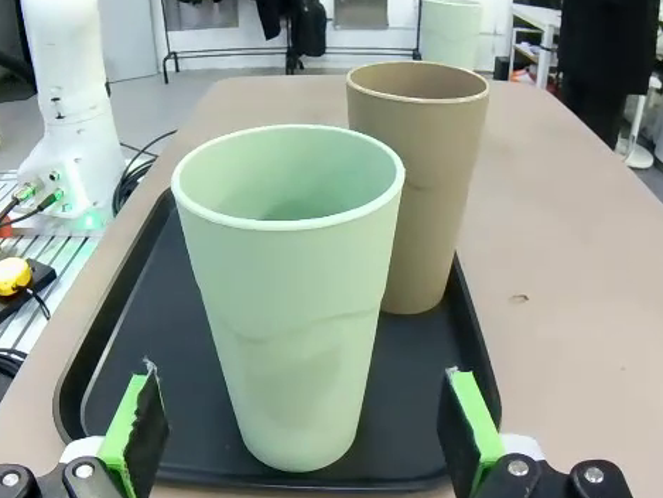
Which one is farther, camera-wise: the black tray at 150,317 or the brown cup at 423,108?
A. the brown cup B. the black tray
Answer: B
Set the gripper width for the mint green cup at 284,358: how wide is it?
A. 4 inches B. 3 inches
Answer: B
